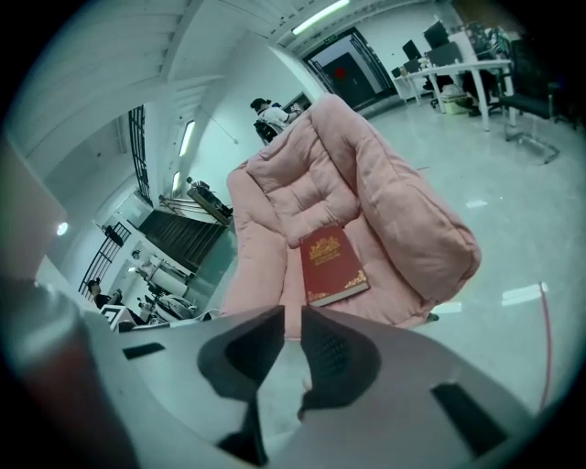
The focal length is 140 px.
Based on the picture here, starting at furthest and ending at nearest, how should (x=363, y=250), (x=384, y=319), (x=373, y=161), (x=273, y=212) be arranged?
(x=273, y=212), (x=363, y=250), (x=373, y=161), (x=384, y=319)

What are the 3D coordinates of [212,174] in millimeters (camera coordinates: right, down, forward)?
(-2316, -1753, 3399)

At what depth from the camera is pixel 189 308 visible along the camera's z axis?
1224 millimetres

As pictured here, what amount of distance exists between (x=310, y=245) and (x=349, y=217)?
0.177m

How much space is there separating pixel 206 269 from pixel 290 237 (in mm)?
2225

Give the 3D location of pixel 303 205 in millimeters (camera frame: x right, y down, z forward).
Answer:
(39, -131, 581)

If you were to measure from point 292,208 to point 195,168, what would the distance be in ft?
14.725

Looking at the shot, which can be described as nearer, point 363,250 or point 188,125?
point 363,250

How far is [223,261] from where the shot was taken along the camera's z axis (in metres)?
1.844

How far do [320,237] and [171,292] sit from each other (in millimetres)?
2885

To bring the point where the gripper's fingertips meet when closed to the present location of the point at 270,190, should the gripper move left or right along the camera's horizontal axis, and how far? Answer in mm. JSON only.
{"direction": "left", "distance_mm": 102}

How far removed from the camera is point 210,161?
3.090 meters

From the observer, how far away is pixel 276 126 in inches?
57.07

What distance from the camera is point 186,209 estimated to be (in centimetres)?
336.1

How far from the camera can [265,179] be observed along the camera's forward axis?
22.86 inches

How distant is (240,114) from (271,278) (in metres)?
3.145

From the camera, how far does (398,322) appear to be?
213mm

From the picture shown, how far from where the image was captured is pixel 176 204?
11.083ft

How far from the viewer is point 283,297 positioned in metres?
0.433

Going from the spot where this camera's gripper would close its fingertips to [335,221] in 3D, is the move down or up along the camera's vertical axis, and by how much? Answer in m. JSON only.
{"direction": "up", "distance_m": 0.109}

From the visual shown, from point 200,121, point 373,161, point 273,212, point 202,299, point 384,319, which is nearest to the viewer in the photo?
point 384,319

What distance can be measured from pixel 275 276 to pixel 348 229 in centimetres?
30.1

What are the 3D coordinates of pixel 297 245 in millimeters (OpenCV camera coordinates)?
(11, 38, 583)

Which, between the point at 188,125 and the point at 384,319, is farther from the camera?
the point at 188,125

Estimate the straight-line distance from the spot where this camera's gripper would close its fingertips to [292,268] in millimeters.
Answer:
409

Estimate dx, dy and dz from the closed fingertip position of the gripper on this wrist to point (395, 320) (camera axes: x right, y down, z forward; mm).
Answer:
(212, 118, 112)

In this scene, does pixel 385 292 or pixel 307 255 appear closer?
pixel 385 292
